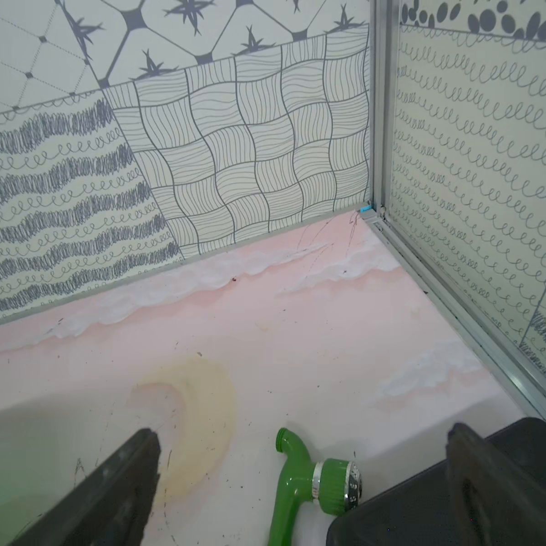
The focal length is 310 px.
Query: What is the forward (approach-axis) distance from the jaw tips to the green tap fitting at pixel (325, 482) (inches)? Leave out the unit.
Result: 3.4
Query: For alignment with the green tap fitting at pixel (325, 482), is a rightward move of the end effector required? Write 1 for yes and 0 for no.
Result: 1
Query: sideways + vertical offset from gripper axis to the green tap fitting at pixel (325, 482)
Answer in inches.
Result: right 0.8 and down 6.7
